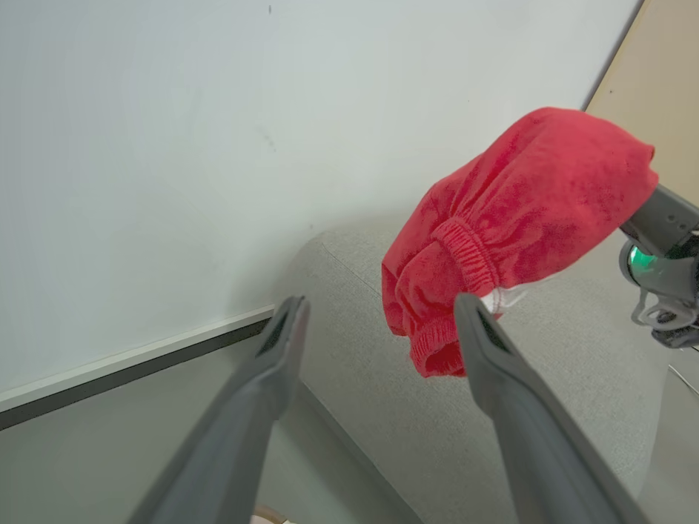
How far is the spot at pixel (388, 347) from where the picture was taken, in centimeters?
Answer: 46.8 cm
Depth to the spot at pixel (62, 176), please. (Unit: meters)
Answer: 0.425 m
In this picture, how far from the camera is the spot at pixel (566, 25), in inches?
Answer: 38.9 in
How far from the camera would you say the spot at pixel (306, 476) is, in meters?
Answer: 0.586 m
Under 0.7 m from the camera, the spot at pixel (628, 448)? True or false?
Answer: true
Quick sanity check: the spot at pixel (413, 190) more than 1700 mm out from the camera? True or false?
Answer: false
